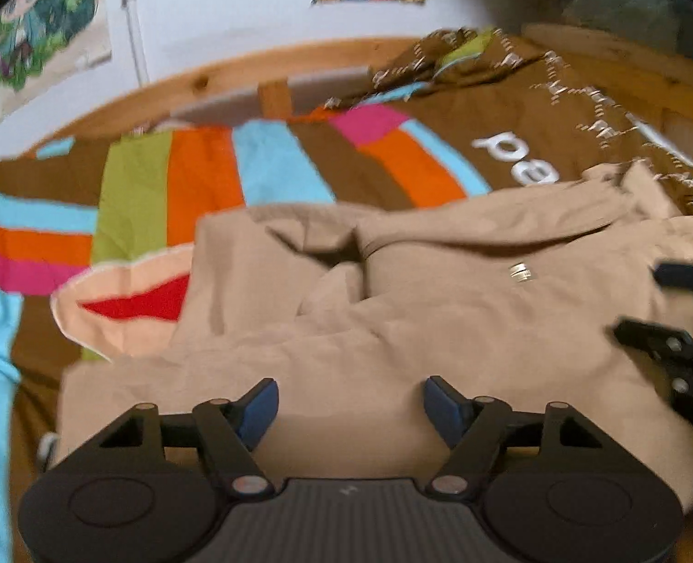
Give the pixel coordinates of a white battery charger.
Not in the image

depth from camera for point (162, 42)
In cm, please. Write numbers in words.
Forty centimetres

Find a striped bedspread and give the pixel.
(200, 179)

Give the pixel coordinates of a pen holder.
Not in view

